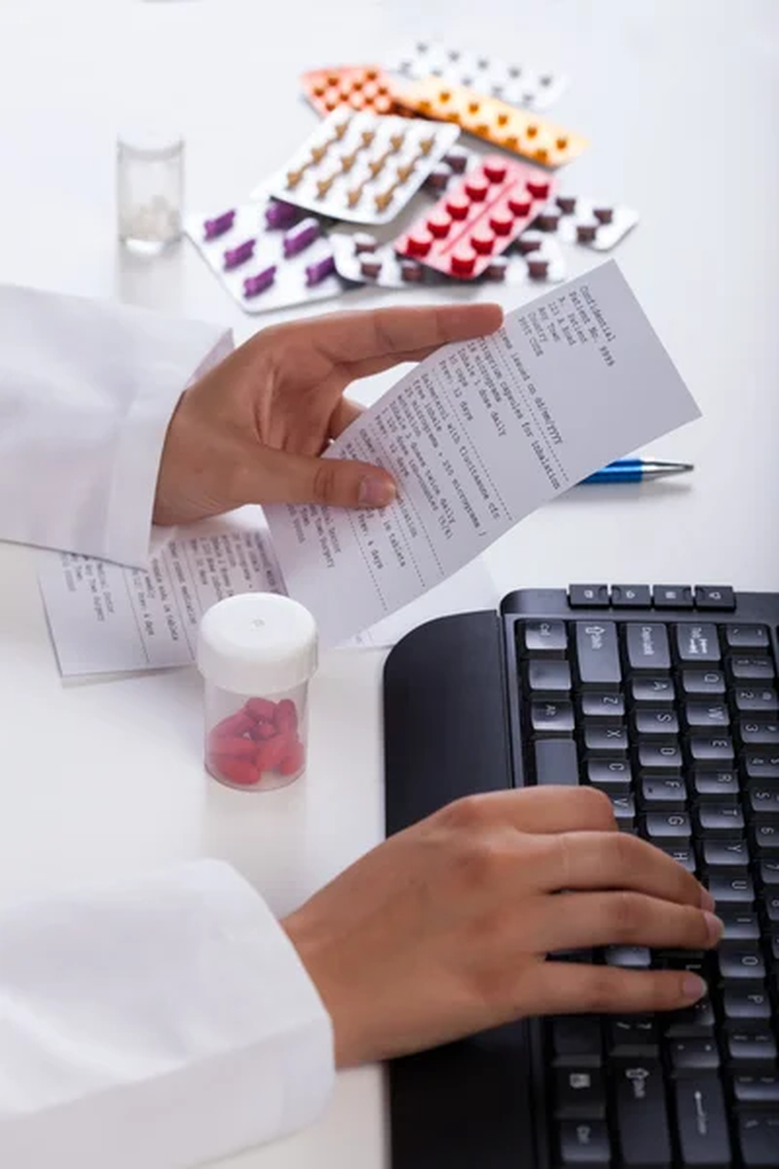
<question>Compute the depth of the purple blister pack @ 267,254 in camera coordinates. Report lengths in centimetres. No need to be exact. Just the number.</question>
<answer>126</answer>
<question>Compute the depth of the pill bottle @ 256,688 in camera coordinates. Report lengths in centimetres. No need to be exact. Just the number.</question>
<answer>98</answer>
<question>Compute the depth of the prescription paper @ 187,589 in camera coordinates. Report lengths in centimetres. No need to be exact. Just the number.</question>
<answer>108</answer>
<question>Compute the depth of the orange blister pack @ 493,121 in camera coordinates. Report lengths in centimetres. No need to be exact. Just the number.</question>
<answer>134</answer>
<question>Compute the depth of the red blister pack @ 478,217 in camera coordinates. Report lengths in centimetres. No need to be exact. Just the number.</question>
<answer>127</answer>
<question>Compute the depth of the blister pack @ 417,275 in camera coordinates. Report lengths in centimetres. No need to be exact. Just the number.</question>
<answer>124</answer>
